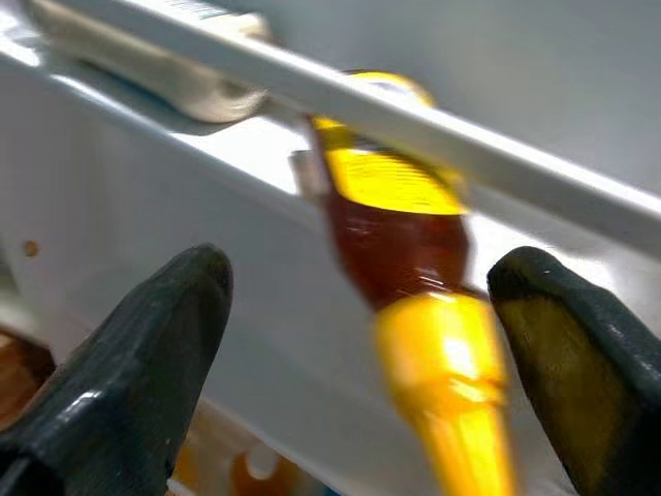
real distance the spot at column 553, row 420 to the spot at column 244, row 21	6.5 in
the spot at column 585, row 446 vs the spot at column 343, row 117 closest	The spot at column 585, row 446
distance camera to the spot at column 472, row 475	2.9 in
